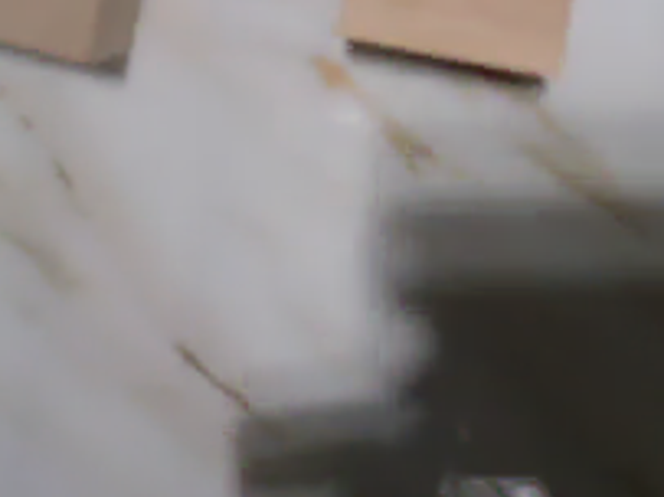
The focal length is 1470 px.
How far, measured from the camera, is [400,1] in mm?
325

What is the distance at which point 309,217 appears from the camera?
38.2 centimetres

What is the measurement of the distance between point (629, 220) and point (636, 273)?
0.01m

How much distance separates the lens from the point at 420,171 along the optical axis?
0.38 meters

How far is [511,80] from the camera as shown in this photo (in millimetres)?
371

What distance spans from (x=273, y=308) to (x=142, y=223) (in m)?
0.04

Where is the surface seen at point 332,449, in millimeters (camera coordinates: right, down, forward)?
(0, 53, 393)

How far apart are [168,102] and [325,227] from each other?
52 mm

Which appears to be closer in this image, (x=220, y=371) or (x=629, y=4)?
(x=629, y=4)

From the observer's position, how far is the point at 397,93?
1.228ft

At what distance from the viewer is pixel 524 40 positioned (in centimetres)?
32.3

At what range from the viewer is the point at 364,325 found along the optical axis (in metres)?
0.39

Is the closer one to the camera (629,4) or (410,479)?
(629,4)

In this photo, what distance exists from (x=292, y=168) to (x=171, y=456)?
0.278 feet

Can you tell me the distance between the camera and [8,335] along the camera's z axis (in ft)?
1.30

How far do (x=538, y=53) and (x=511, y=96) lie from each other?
50mm

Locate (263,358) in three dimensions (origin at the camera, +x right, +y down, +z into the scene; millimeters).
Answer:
(-18, 29, 390)

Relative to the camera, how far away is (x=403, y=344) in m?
0.39

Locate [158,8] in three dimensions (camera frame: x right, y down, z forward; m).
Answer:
(-0.044, -0.062, 0.375)

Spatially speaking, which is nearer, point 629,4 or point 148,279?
point 629,4

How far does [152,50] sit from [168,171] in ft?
0.10
